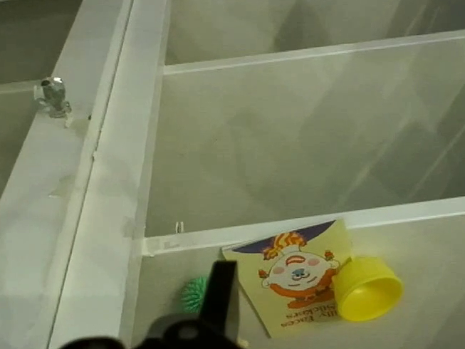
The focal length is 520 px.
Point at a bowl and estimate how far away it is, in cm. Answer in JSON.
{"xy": [360, 285], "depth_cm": 42.4}
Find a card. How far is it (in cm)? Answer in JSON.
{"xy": [291, 271], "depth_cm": 45.7}
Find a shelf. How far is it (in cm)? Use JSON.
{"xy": [454, 332], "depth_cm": 56.6}
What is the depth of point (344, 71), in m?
0.651
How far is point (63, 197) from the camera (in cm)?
41.2
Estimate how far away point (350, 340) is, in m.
0.555
